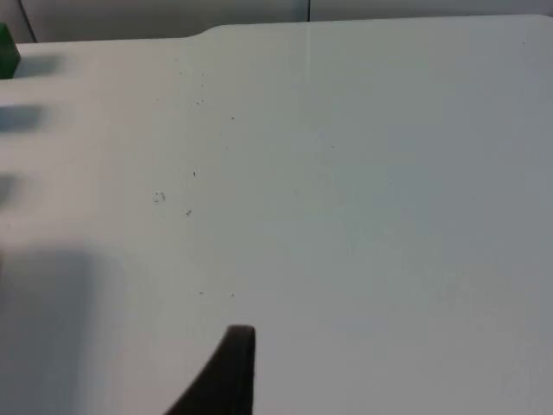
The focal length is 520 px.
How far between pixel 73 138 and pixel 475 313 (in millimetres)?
447

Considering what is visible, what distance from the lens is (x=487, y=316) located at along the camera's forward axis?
1.391 ft

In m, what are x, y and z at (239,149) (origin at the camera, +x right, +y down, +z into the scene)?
(-0.039, -0.080, 0.568)

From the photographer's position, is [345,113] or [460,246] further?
[345,113]

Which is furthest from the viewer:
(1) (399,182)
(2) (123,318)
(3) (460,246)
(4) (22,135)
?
(4) (22,135)

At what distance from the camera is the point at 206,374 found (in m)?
0.09

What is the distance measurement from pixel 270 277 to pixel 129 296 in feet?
0.39

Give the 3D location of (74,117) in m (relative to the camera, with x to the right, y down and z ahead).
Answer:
(-0.231, -0.122, 0.611)

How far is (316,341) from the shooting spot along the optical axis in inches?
16.22

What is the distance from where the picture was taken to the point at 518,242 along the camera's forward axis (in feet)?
1.56

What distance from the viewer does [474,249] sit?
470 millimetres

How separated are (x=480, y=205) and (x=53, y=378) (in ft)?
1.31

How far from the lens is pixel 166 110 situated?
0.62 m

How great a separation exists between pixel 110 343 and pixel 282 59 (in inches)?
16.87

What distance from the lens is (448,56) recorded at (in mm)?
679

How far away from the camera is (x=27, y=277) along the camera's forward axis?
463 millimetres

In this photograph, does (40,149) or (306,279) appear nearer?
(306,279)

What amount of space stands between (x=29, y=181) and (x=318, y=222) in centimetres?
29.8

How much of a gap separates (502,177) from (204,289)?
1.036ft

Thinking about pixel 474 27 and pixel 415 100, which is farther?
pixel 474 27

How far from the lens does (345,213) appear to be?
1.647 feet

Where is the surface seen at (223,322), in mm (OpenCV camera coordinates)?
(-42, 81, 426)

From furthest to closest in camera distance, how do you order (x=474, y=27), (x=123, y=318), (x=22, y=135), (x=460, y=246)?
(x=474, y=27)
(x=22, y=135)
(x=460, y=246)
(x=123, y=318)
